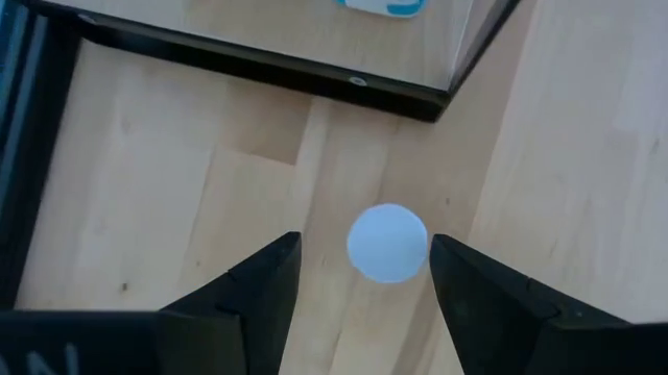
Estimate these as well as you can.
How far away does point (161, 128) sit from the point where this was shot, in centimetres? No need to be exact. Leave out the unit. 20
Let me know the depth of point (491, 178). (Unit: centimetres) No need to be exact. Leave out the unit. 17
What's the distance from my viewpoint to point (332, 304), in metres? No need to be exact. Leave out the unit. 0.18
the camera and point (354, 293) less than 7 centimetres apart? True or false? False
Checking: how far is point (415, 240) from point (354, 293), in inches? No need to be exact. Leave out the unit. 3
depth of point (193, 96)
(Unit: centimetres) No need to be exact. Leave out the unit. 20
